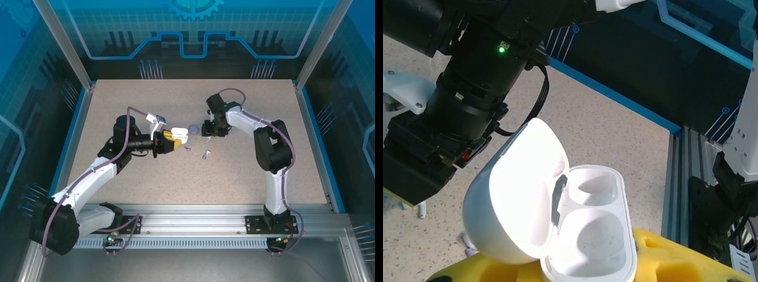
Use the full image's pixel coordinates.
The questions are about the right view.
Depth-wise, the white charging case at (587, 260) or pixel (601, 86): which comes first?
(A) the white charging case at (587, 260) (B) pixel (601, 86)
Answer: A
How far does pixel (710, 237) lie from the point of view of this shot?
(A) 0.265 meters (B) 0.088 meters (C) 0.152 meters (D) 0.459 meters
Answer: D
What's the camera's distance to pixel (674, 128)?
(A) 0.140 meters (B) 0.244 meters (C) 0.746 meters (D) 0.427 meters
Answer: C
